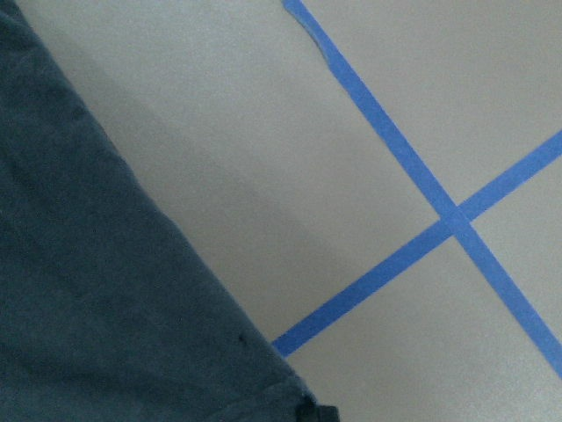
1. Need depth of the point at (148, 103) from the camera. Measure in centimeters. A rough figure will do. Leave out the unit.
21
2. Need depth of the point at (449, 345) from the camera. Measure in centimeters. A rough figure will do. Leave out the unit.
20
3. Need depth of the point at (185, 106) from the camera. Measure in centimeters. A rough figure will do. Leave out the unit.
21
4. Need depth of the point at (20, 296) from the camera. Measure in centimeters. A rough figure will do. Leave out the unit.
18
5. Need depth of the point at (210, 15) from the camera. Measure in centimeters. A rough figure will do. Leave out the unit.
22
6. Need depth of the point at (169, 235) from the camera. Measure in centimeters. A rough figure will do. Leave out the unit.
19
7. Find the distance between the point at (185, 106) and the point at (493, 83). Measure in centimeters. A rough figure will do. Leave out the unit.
16
